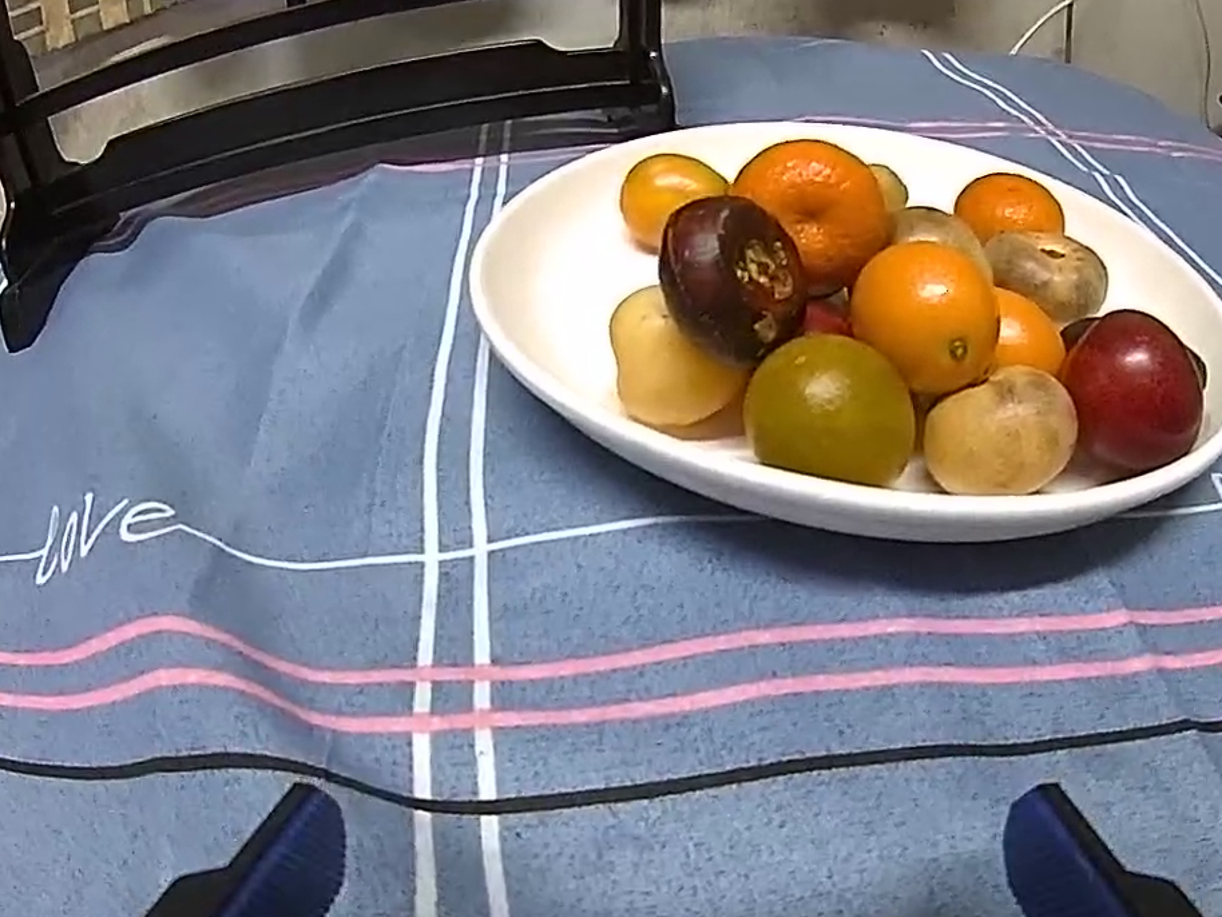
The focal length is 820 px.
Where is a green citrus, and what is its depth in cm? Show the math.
Location: (829, 407)
Edge pixels: (748, 387), (916, 426)
Apparent size = sqrt((916 - 748)^2 + (426 - 387)^2) = 172 px
Real size ≈ 3.8 cm
Depth = focal length * real size / apparent size = 820 * 3.8 / 172 = 18.1 cm
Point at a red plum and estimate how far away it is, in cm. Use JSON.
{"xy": [1134, 386], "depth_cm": 17.2}
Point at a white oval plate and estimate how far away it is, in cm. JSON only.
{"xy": [539, 297], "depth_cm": 25.4}
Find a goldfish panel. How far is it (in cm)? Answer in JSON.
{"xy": [298, 16], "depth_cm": 30.5}
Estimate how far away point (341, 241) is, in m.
0.319
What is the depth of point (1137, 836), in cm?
14.4
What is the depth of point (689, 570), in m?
0.196
